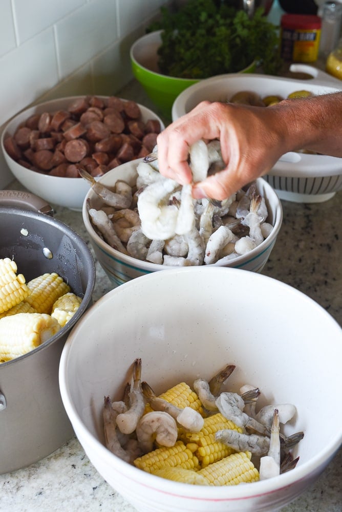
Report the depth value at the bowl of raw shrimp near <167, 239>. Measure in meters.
around 1.062 m
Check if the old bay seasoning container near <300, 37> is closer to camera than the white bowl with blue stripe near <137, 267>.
no
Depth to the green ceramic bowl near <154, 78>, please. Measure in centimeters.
around 139.4 cm
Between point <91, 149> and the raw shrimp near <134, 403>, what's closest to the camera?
the raw shrimp near <134, 403>
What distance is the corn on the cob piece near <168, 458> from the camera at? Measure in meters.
around 0.885 m
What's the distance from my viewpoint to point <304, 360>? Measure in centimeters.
around 93.2 cm
